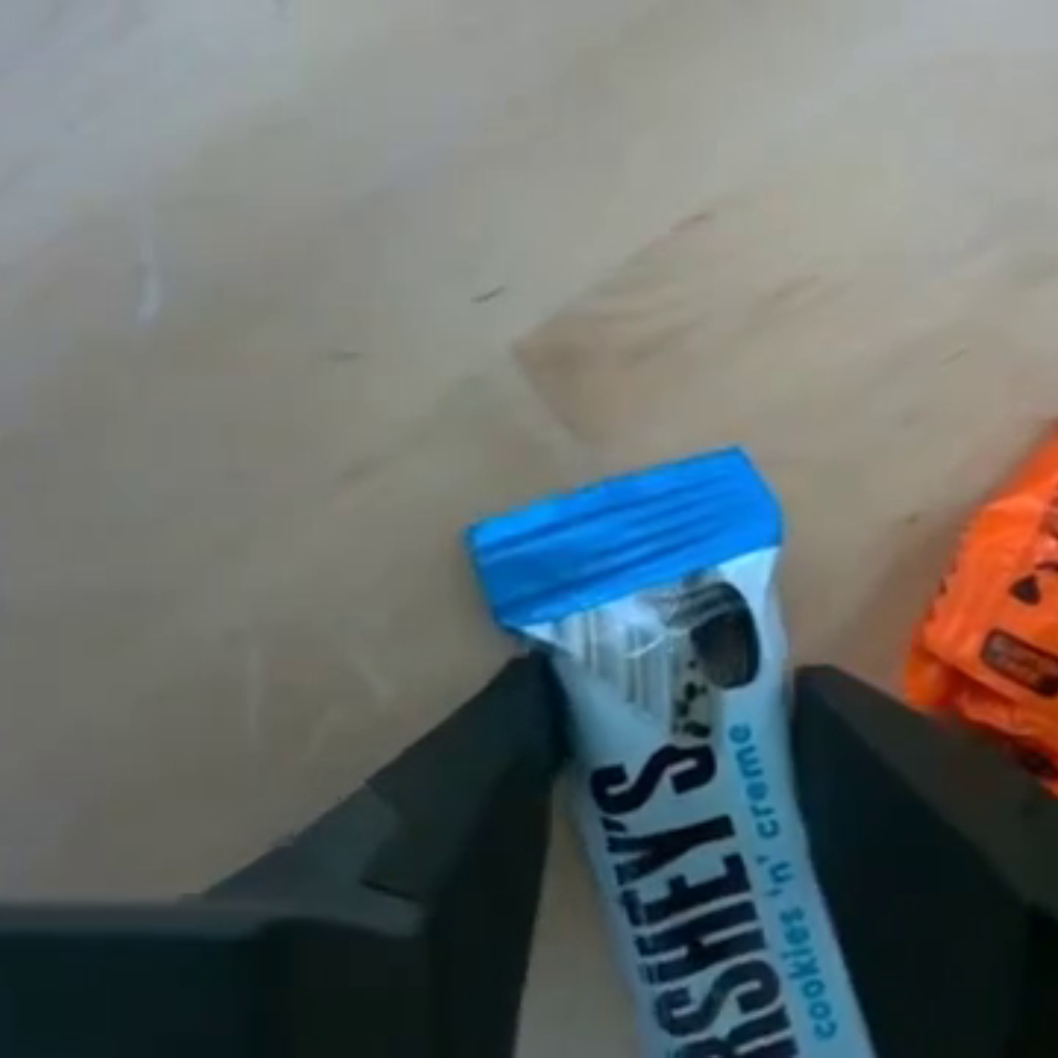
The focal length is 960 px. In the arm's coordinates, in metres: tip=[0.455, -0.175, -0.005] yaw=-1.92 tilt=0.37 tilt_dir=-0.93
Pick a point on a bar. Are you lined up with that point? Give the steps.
Bar: at (659, 736)
Going straight down, the gripper lands at: (672, 703)
Offset right in the image ≈ -0.004 m
Offset up in the image ≈ 0.000 m
Image right, in the arm's axes = (cos(yaw), sin(yaw)) = (cos(-1.92), sin(-1.92)) = (-0.342, -0.940)
Image up, in the arm's axes = (-sin(yaw), cos(yaw)) = (0.940, -0.342)
Move = offset right × image right + offset up × image up = -0.004 × (-0.342, -0.940) + 0.000 × (0.940, -0.342) = (0.001, 0.004) m
Target = tip + move = (0.455, -0.175) + (0.001, 0.004) = (0.456, -0.171) m
Distance to move = √(0.001² + 0.004²) = 0.004 m
Lined up (within 0.02 m)? 0.004 < 0.02, so yes
